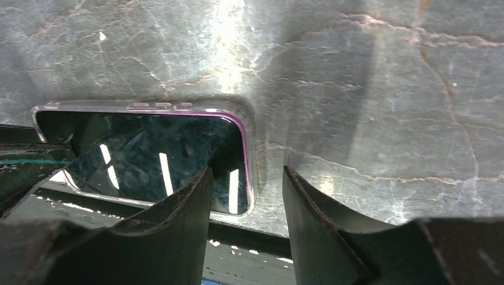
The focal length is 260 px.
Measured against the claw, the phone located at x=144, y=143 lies left.
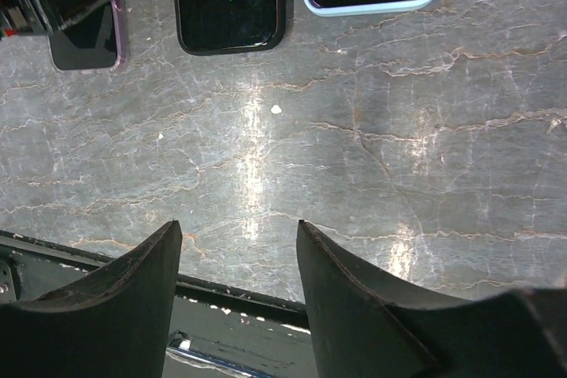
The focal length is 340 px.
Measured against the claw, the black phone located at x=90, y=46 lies left.
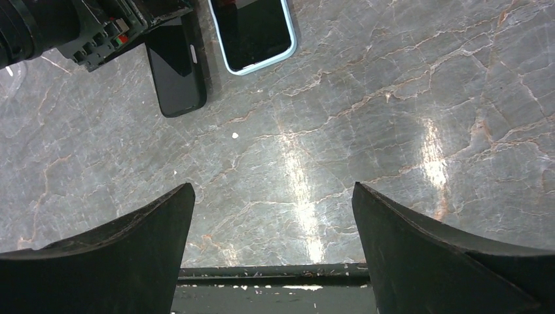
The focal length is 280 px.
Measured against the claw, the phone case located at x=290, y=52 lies right.
